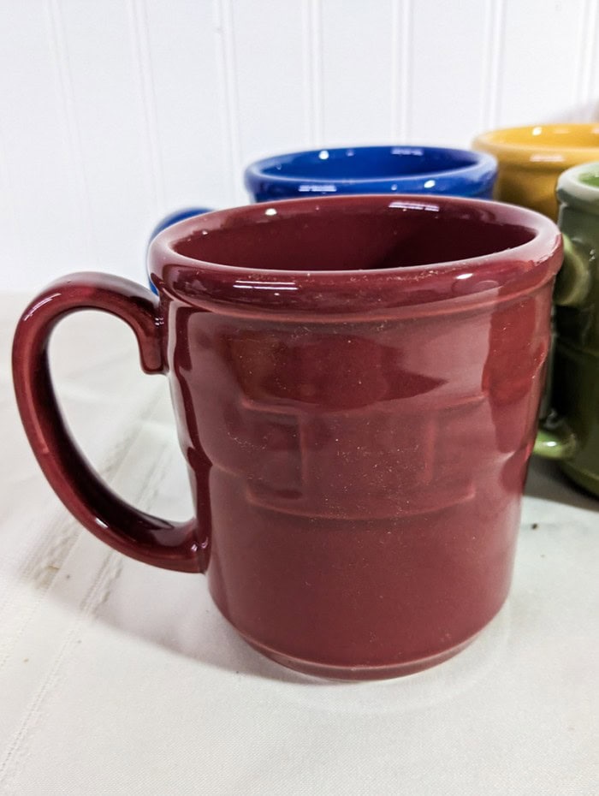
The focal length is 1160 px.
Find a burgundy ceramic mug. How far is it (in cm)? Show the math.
Pixel: (330, 418)
Endpoints: (262, 204), (407, 671)
Apparent span = sqrt((407 - 262)**2 + (671 - 204)**2) = 489 px
Real span ~ 11.2 cm
Depth = focal length * real span / apparent span = 1160 * 11.2 / 489 = 26.6 cm
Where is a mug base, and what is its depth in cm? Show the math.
Pixel: (358, 669)
Endpoints: (254, 649), (473, 640)
Apparent span = sqrt((473 - 254)**2 + (649 - 640)**2) = 219 px
Real span ~ 5.4 cm
Depth = focal length * real span / apparent span = 1160 * 5.4 / 219 = 28.6 cm
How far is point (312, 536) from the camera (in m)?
0.27
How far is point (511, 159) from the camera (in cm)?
38.7
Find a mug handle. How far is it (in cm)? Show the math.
Pixel: (56, 435)
Endpoints: (56, 281), (131, 555)
Apparent span = sqrt((131 - 56)**2 + (555 - 281)**2) = 284 px
Real span ~ 7.1 cm
Depth = focal length * real span / apparent span = 1160 * 7.1 / 284 = 29.0 cm
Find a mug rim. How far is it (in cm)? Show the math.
Pixel: (357, 283)
Endpoints: (151, 270), (559, 252)
Apparent span = sqrt((559 - 151)**2 + (270 - 252)**2) = 408 px
Real span ~ 8.6 cm
Depth = focal length * real span / apparent span = 1160 * 8.6 / 408 = 24.5 cm
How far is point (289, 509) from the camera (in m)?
0.26
